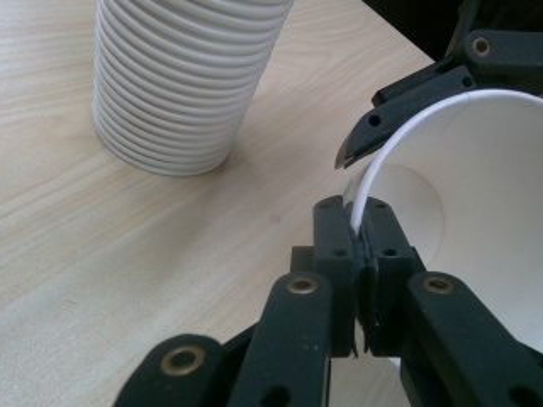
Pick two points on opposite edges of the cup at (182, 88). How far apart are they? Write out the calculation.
Real span ≈ 7.3 cm
Edges: (94, 88), (255, 88)
Span in the image = 255 − 94 = 161 px
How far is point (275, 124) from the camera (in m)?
0.25
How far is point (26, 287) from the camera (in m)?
0.13
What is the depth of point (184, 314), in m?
0.15
